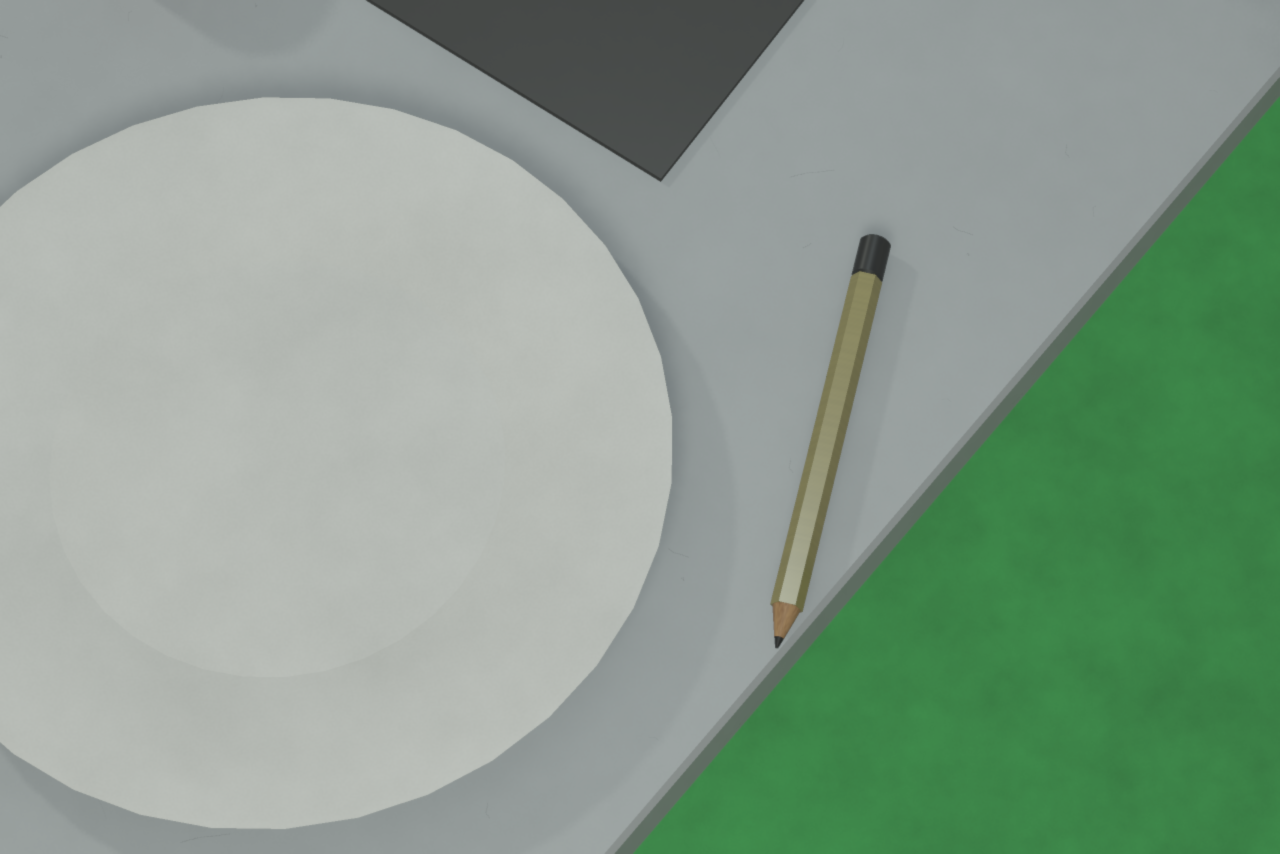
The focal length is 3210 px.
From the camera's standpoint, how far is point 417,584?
1.022 m

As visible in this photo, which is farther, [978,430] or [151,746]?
[978,430]

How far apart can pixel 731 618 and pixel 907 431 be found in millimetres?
87

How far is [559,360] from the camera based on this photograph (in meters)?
1.046

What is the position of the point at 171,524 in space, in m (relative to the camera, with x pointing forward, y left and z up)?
(1.030, 0.150, -0.031)

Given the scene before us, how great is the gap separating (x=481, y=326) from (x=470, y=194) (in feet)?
0.150

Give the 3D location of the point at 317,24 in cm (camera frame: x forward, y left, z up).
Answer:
(111.1, 11.2, 13.9)

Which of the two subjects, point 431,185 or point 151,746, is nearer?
point 151,746

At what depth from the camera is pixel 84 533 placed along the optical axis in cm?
102.8

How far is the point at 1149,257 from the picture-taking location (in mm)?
2100

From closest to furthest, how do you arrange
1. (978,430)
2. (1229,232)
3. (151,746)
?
(151,746), (978,430), (1229,232)

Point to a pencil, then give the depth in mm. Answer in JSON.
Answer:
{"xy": [828, 434], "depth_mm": 1037}

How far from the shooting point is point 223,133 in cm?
107.4

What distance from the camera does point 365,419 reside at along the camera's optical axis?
41.15 inches

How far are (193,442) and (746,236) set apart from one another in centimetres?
19.7

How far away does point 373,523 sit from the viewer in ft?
3.380

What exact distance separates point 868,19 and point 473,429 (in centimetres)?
20.7

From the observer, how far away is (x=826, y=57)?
3.631 feet
